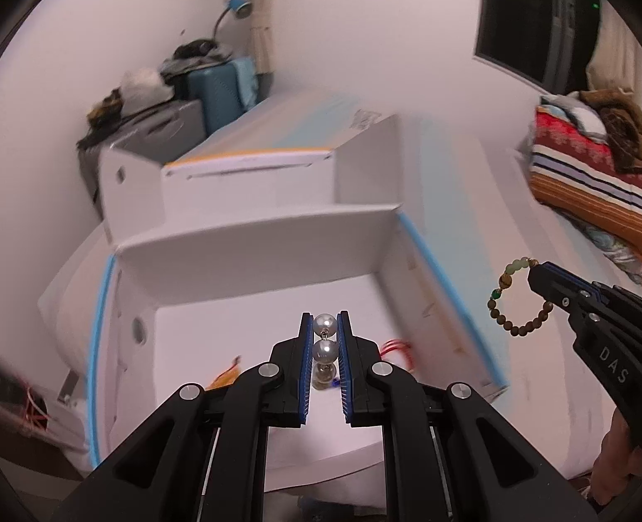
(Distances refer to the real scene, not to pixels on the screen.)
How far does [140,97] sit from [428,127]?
3.697ft

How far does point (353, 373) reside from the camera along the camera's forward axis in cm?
7.6

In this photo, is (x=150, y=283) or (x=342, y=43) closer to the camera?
(x=150, y=283)

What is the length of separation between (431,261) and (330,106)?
0.99 meters

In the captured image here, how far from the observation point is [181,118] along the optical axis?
0.68 meters

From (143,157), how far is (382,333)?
0.77m

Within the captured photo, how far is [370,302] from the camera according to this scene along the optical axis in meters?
0.34

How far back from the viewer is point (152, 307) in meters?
0.29

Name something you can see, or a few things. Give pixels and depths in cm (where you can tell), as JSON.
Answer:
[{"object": "bracelet", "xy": [517, 298]}, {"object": "pearl earrings", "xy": [324, 350], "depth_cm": 11.0}, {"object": "striped pillow", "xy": [591, 196]}, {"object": "open white box", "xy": [259, 254], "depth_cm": 28.3}]

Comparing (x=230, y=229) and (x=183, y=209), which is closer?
(x=230, y=229)

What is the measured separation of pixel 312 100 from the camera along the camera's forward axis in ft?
3.28

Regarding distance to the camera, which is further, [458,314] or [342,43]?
[342,43]

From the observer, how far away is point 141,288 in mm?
260

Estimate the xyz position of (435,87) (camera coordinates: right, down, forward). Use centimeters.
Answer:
(53.2, -81.0, 90.3)

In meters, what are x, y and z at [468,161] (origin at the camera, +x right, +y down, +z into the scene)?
(0.546, -0.370, 0.780)

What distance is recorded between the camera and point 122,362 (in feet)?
0.59

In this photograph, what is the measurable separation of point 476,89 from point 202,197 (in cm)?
124.3

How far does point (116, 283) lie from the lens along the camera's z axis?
20.4 centimetres
